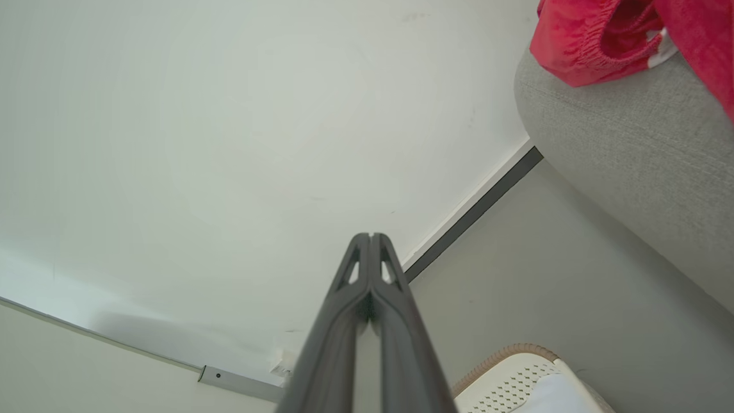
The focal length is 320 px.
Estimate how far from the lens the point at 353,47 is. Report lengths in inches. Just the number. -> 23.5
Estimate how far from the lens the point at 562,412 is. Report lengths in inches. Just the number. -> 15.1
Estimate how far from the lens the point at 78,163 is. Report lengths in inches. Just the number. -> 26.9
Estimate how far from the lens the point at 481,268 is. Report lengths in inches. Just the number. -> 28.5
